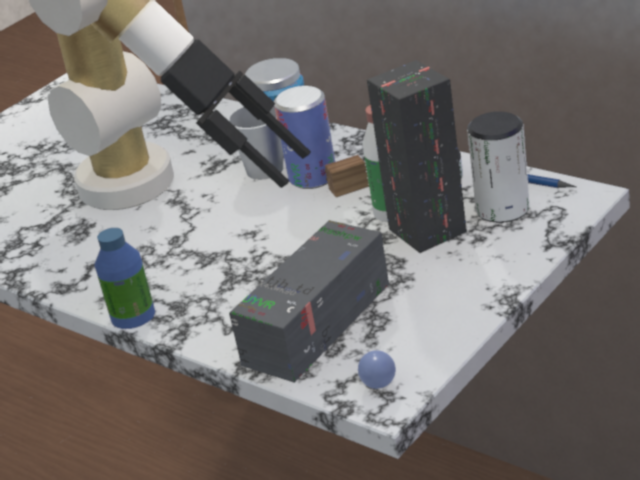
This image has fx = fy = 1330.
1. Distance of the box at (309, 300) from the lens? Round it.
141 centimeters
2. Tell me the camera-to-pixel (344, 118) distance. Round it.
228 centimeters
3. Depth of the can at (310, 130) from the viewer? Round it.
170 centimeters
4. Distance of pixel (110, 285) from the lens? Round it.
151 centimeters
